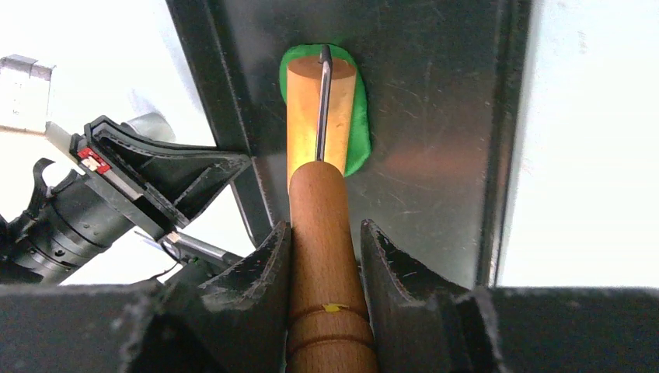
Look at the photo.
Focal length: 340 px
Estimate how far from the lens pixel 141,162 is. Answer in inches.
10.6 in from the camera.
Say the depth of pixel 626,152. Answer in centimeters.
It's about 14.9 cm away.
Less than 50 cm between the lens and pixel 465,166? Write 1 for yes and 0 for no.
1
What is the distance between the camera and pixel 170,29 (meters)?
0.286 m.
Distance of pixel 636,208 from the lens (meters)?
It's 0.158 m away.
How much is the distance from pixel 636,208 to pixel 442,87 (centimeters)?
It comes to 11.0 cm.
